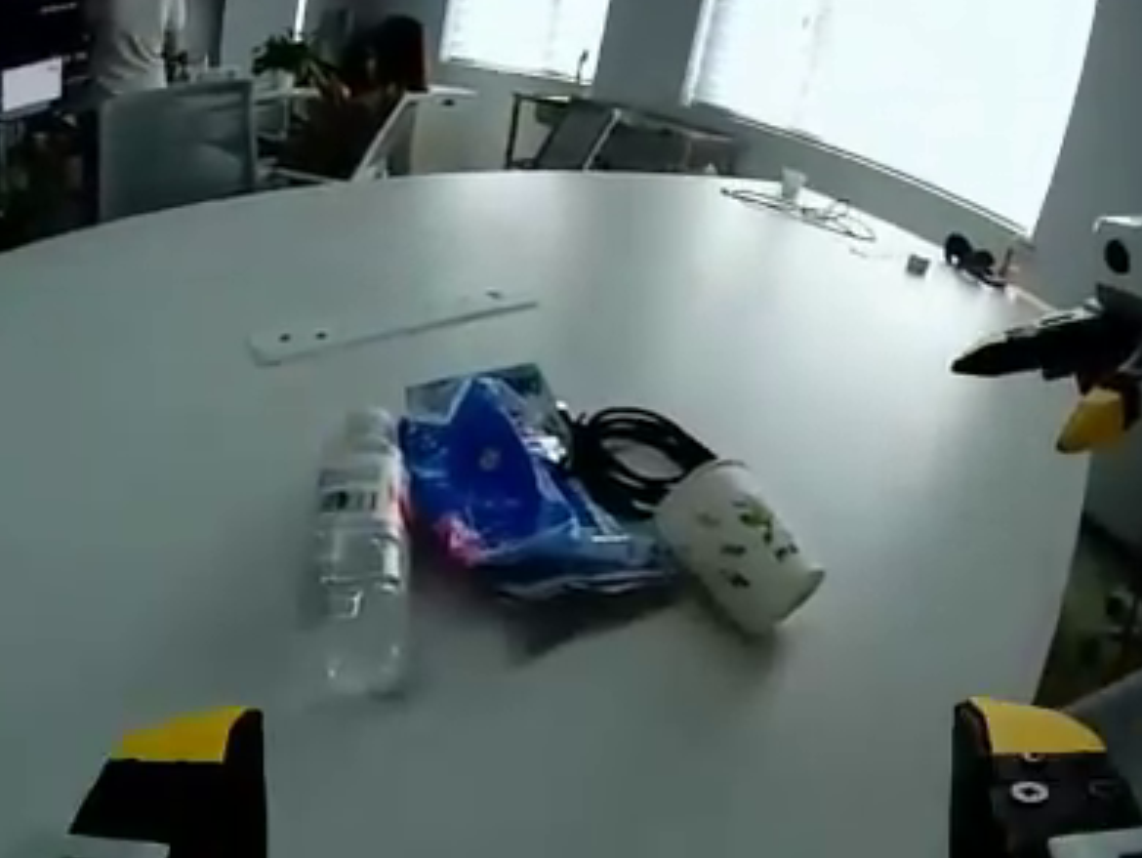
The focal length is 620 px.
Q: Counting sideways only, which of the blue plastic packet seen at (496, 499) or the white paper cup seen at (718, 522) sits farther from the left side of the frame?
A: the white paper cup
Q: Which direction, left or right, is a sideways-moving arm going if it passes over the blue plastic packet seen at (496, 499) before the white paper cup?
A: right
